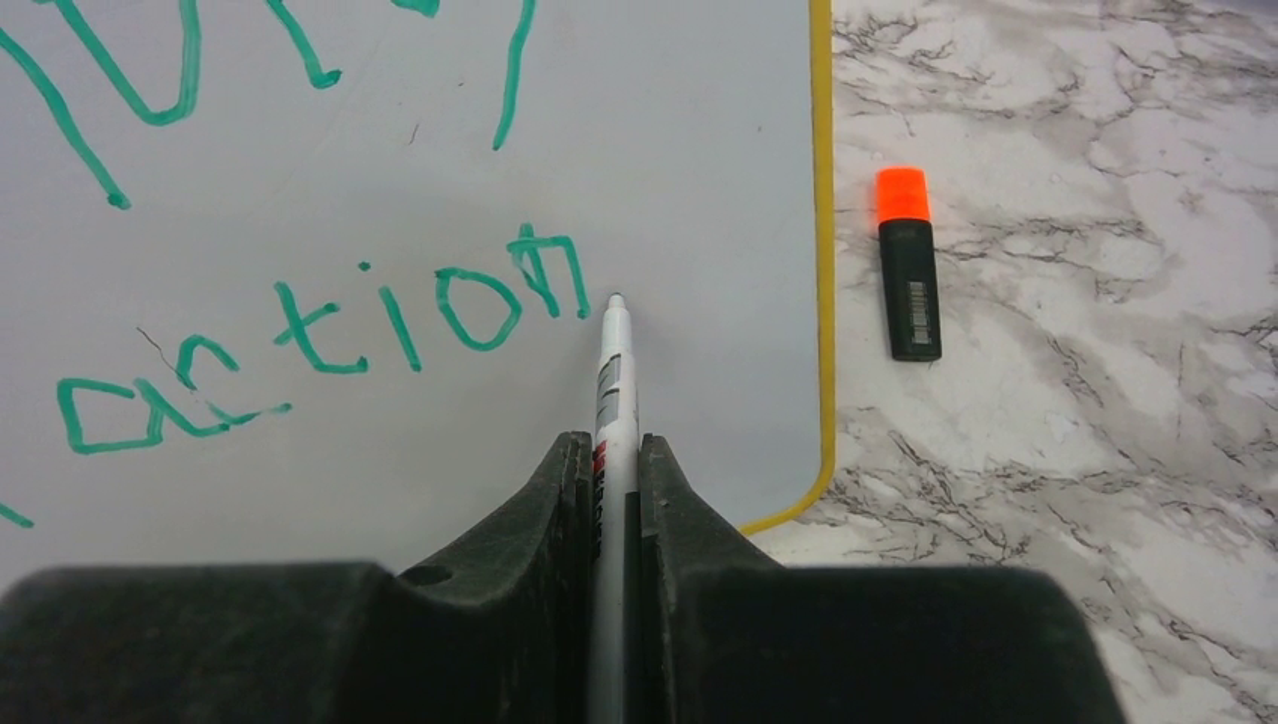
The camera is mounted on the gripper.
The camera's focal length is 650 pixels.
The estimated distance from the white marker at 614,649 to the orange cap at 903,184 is 12.3 inches.
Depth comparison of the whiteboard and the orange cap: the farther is the orange cap.
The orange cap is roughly 1.0 inches across.
